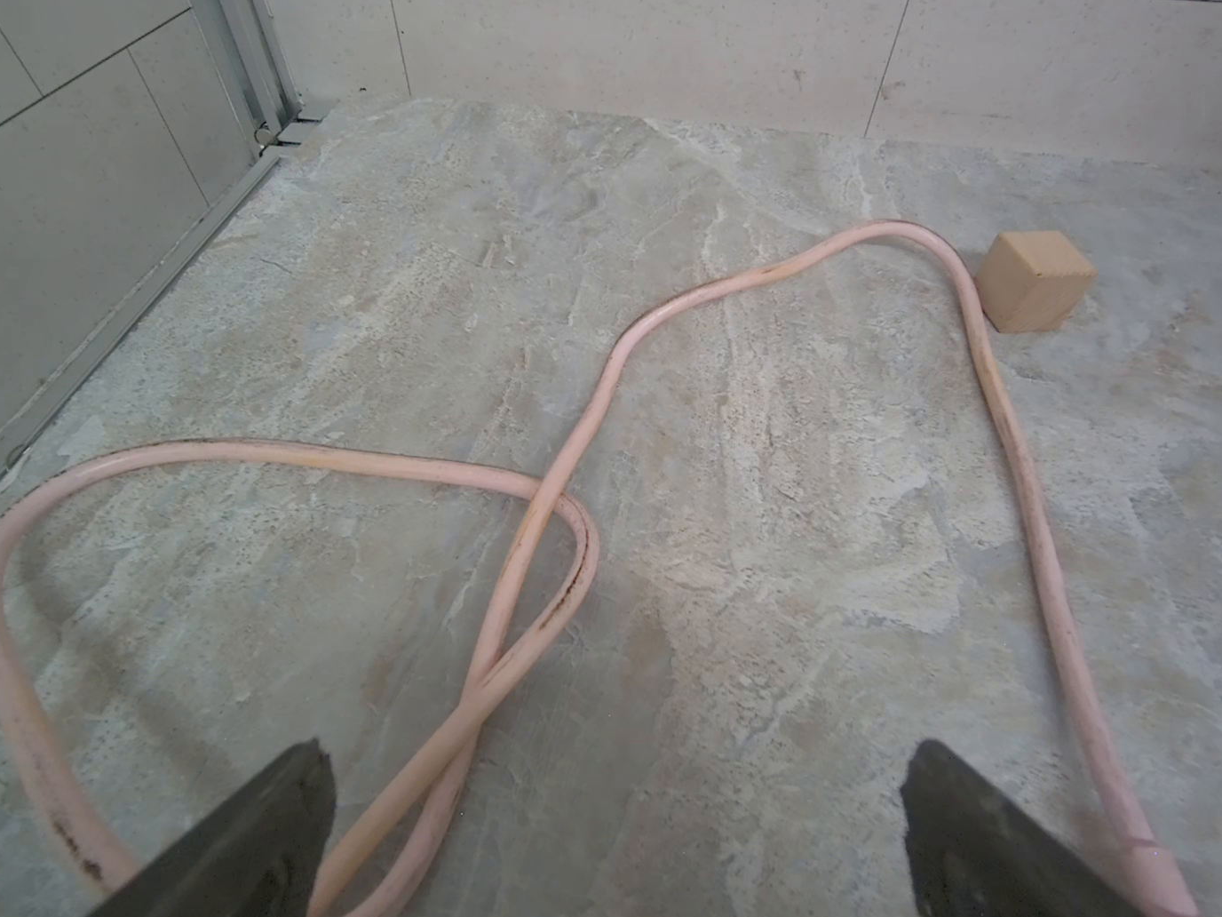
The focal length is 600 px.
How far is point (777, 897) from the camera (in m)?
0.135
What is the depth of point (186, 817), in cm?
13.9
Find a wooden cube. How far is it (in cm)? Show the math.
Location: (1037, 279)
Opposite edges: (988, 251), (1071, 313)
Apparent size = sqrt((1071 - 988)^2 + (313 - 251)^2) = 104 px
True size: about 4.2 cm
Distance from the camera = focal length * true size / apparent size = 600 * 4.2 / 104 = 24.2 cm
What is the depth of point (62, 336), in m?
0.263
